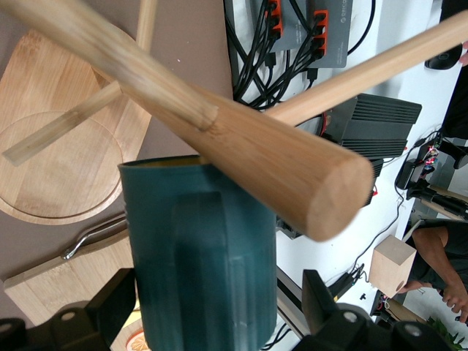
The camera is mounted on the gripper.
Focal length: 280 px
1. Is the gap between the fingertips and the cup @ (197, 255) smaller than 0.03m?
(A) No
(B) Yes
A
